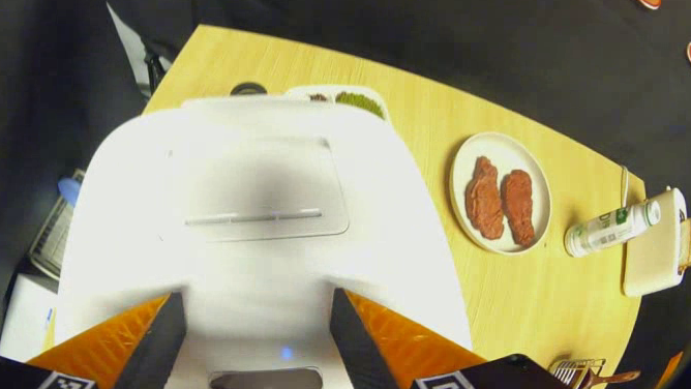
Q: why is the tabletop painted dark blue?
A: it isn't dark blue, the tabletop is a light yellowish wood colour.
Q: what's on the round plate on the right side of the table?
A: two brown pieces that look like meat
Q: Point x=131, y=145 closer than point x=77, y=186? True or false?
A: true
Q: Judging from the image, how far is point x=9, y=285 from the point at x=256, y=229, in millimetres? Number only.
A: 890
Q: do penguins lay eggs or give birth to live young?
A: penguins lay eggs, like all birds.
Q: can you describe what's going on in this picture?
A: a gripper with orange and black fingers is over a big, rounded white object with a smooth top. around it is a table with some food and a few other items, and the area beyond the table is mostly dark.
